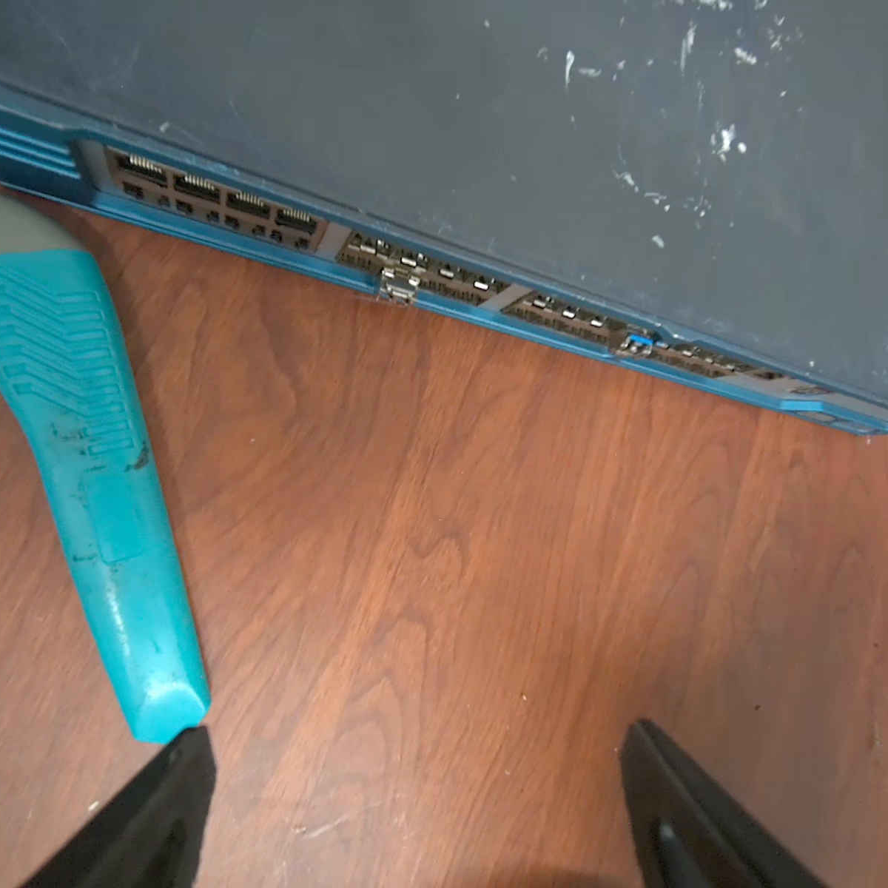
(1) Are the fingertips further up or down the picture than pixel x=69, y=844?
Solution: In the picture, the fingertips appear further up.
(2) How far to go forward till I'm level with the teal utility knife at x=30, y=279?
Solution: Approximately 79 mm.
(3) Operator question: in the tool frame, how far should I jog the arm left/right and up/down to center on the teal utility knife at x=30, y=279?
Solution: Move 106 mm left and 68 mm up.
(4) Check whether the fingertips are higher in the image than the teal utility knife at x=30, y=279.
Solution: No.
